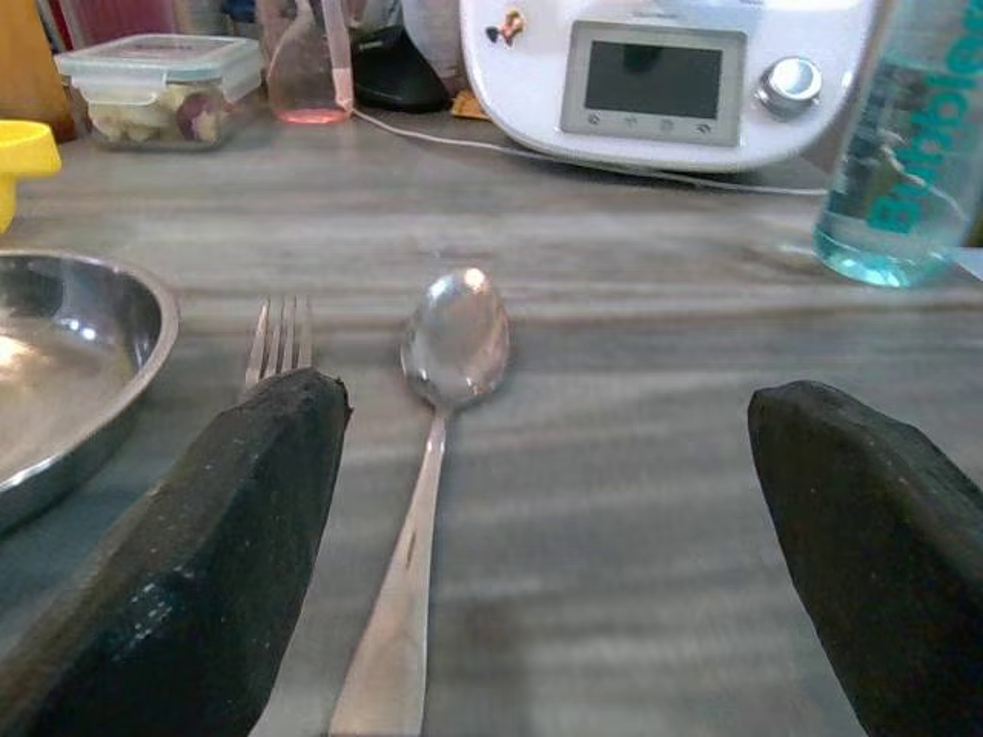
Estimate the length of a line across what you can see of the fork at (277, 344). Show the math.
Physical size ≈ 2.4 cm
Endpoints: (252, 344), (312, 344)
Size in pixels = 312 - 252 = 60 px
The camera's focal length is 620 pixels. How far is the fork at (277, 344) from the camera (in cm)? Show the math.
Distance from the camera = focal length * physical size / size in pixels = 620 * 2.4 / 60 = 24.8 cm
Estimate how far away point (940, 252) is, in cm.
32.5
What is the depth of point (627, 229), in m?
0.383
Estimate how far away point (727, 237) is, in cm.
38.0
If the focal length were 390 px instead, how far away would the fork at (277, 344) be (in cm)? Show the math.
Distance from the camera = focal length * physical size / size in pixels = 390 * 2.4 / 60 = 15.6 cm
